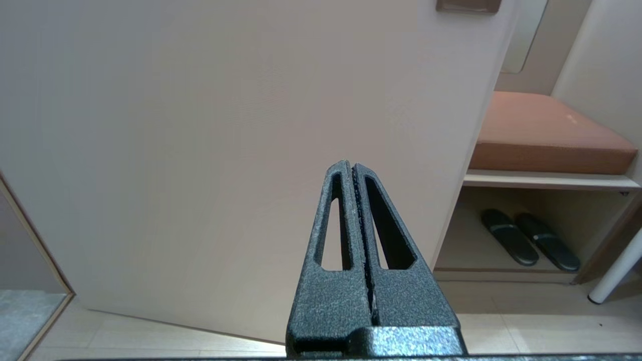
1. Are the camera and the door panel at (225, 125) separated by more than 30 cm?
yes
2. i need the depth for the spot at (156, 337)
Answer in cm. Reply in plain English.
From where the picture was taken, the spot at (156, 337) is about 86.6 cm away.
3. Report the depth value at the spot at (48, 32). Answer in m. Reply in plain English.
The distance between the lens and the spot at (48, 32) is 0.467 m.
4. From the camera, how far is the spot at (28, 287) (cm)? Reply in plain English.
In camera coordinates, the spot at (28, 287) has a depth of 92.7 cm.
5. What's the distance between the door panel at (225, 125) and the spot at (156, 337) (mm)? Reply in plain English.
In the real scene, the door panel at (225, 125) and the spot at (156, 337) are separated by 670 mm, point to point.
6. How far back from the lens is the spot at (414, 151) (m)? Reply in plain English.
The camera is separated from the spot at (414, 151) by 0.518 m.
